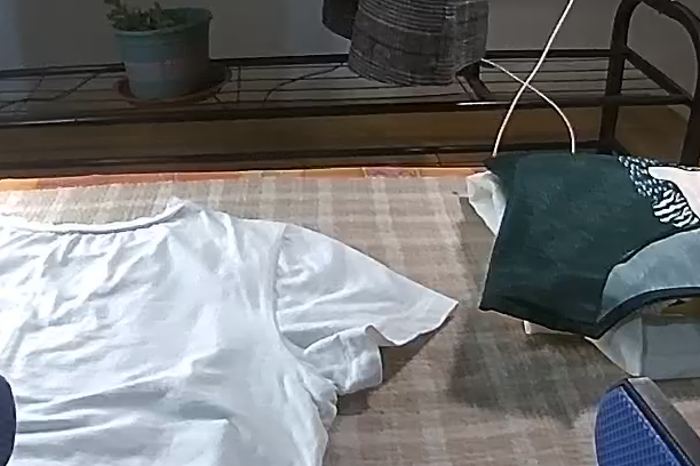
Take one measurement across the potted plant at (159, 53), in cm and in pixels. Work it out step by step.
Real span ≈ 14.6 cm
Edges: (157, 3), (161, 100)
Span in the image = √((161 − 157)² + (100 − 3)²) = 97 px
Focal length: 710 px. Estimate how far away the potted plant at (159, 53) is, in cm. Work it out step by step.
Distance = focal length × real span ÷ span in the image = 710 × 14.6 ÷ 97 = 106.9 cm
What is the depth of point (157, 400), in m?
0.386
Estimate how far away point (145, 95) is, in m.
1.042
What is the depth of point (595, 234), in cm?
44.7
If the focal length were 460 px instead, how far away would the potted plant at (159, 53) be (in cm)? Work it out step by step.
Distance = focal length × real span ÷ span in the image = 460 × 14.6 ÷ 97 = 69.2 cm
